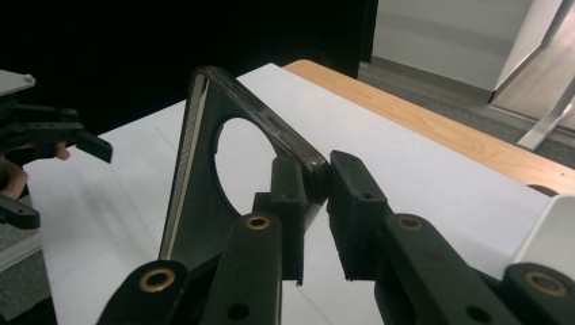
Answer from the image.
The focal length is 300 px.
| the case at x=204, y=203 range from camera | 16.6 centimeters |
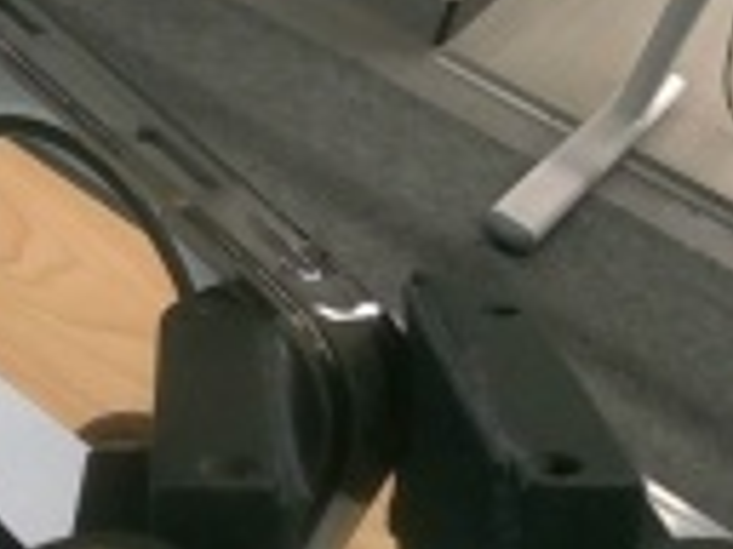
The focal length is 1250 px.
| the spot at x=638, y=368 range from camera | 146.1 centimeters |
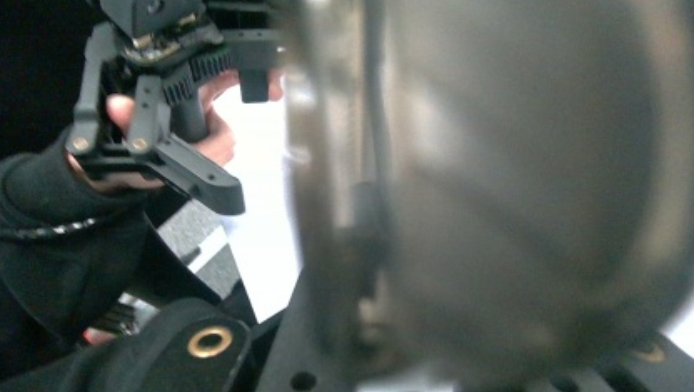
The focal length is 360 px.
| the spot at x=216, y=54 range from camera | 19.3 centimeters |
